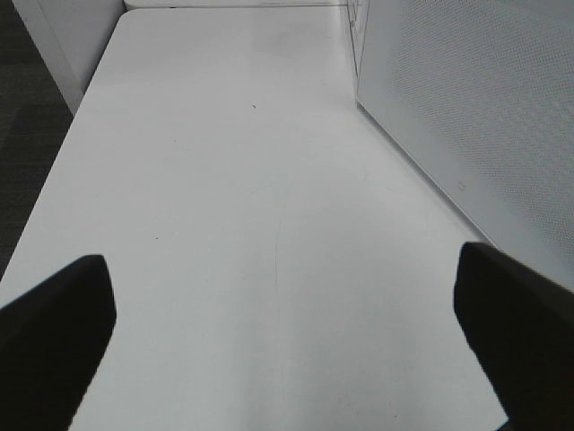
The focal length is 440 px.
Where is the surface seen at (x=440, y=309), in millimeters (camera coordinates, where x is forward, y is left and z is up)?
(377, -132, -96)

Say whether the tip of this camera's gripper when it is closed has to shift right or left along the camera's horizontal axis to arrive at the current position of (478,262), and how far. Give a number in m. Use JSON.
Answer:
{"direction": "right", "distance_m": 0.048}

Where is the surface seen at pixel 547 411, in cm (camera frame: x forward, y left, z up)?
(8.6, -5.1, -4.2)

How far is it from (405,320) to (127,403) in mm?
227

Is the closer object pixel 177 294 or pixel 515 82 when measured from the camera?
pixel 515 82

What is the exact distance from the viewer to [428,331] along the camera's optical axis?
1.197 feet

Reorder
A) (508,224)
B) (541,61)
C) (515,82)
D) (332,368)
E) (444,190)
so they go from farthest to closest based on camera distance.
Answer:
(444,190)
(508,224)
(332,368)
(515,82)
(541,61)

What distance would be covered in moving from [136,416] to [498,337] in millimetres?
303

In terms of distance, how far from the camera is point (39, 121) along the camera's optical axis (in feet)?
5.390

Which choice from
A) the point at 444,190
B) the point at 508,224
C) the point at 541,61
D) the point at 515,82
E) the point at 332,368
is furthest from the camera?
the point at 444,190

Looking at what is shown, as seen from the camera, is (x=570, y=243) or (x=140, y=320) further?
(x=140, y=320)

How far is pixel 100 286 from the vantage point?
11.4 centimetres

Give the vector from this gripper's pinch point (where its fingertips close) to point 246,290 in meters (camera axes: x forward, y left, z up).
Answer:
(0.269, 0.034, -0.052)

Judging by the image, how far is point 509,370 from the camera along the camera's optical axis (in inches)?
3.91

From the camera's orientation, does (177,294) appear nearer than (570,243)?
No

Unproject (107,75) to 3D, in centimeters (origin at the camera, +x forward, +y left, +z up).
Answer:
(58.6, 23.4, 15.7)

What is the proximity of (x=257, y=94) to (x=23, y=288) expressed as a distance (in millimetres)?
331

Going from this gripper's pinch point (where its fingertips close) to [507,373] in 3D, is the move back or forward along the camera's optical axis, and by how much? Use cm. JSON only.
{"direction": "back", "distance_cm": 2.0}

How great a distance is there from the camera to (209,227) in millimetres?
432

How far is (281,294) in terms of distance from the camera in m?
0.387

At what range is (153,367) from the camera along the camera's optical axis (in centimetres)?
35.0

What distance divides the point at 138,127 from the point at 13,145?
131.5 centimetres

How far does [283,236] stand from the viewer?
16.70 inches

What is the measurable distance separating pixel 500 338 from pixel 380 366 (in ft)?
0.875

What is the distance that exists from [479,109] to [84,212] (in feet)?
1.238

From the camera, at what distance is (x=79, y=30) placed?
0.562 metres

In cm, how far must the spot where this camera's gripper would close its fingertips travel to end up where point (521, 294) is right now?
5.8
